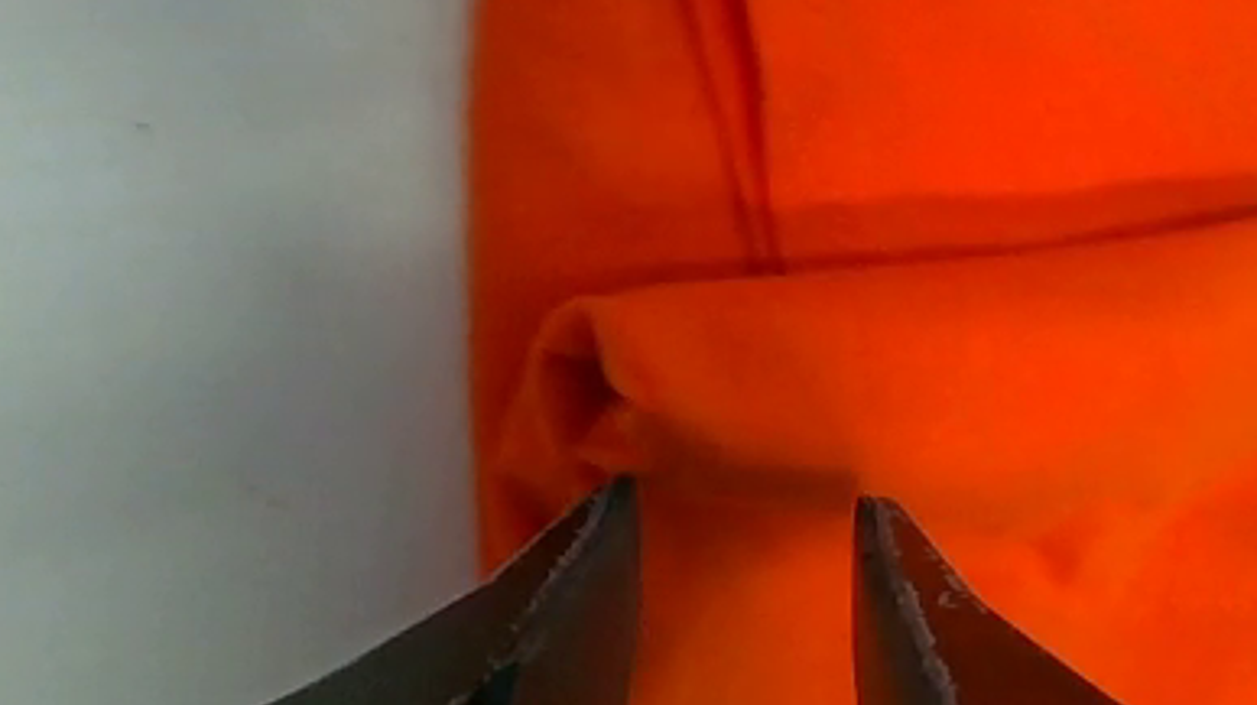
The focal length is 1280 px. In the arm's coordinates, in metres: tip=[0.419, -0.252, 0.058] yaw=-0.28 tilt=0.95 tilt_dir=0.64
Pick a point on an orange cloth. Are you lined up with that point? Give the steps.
Orange cloth: at (953, 37)
Where the gripper would land, going straight down: (676, 494)
Gap right in the image: about 0.057 m
Gap up in the image: about 0.059 m
Image right, in the arm's axes = (cos(yaw), sin(yaw)) = (cos(-0.28), sin(-0.28)) = (0.961, -0.276)
Image up, in the arm's axes = (-sin(yaw), cos(yaw)) = (0.276, 0.961)
Move = gap right * image right + gap up * image up = 0.057 * (0.961, -0.276) + 0.059 * (0.276, 0.961) = (0.071, 0.041) m
Goal = tip + move = (0.419, -0.252) + (0.071, 0.041) = (0.490, -0.211) m
Length of the move = sqrt(0.071^2 + 0.041^2) = 0.082 m
Lined up (within 0.02 m)? 0.082 >= 0.02, so no
